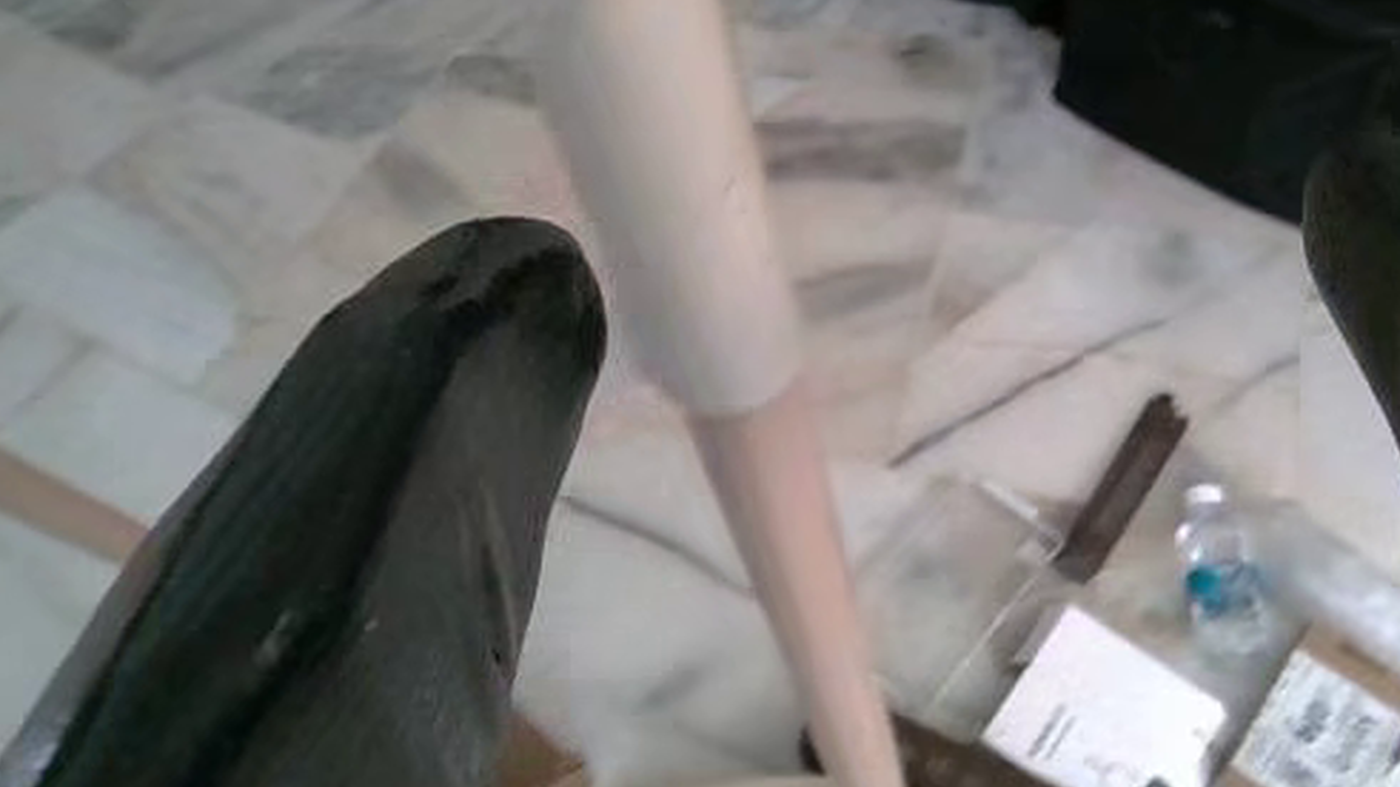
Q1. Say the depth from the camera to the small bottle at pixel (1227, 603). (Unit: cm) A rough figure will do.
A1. The distance between the lens and the small bottle at pixel (1227, 603) is 77 centimeters.

